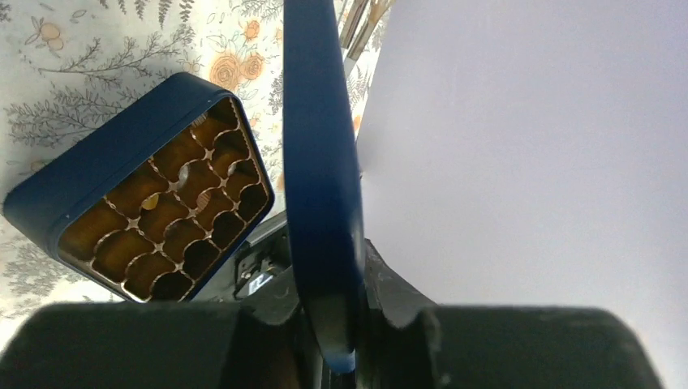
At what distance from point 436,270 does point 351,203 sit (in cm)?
82.4

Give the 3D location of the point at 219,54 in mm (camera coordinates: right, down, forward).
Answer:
(-125, -142, 342)

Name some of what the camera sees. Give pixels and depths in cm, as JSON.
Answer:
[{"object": "tin", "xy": [89, 174], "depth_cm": 24.5}, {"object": "chocolate", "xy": [201, 193], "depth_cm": 34.4}]

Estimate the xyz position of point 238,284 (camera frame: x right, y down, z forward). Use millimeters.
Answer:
(-172, 139, 559)

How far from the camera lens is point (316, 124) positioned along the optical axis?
6.8cm

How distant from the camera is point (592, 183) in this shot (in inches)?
24.00

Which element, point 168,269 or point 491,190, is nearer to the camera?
point 168,269

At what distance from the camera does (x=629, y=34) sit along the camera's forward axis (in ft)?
1.690

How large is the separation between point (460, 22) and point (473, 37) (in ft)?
0.120

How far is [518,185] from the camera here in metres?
0.676

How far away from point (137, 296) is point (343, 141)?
0.331m

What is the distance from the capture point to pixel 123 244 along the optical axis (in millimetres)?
308

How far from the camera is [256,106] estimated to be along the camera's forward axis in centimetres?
42.2

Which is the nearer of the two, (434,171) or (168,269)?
(168,269)

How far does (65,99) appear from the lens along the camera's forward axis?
24.5cm

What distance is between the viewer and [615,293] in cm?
66.0

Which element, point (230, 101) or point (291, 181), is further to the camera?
point (230, 101)

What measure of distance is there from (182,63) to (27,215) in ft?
0.551
